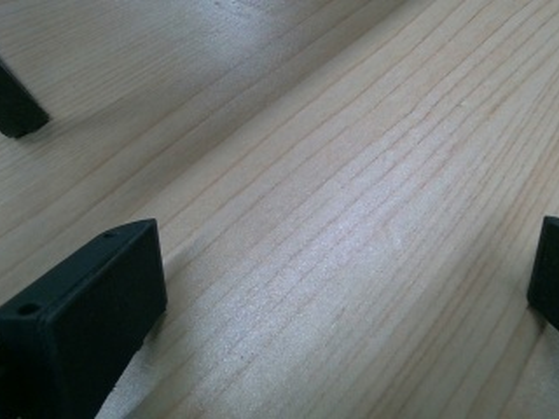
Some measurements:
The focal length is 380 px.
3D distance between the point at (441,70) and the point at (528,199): 0.073 meters
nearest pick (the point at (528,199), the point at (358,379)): the point at (358,379)
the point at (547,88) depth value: 0.164 meters
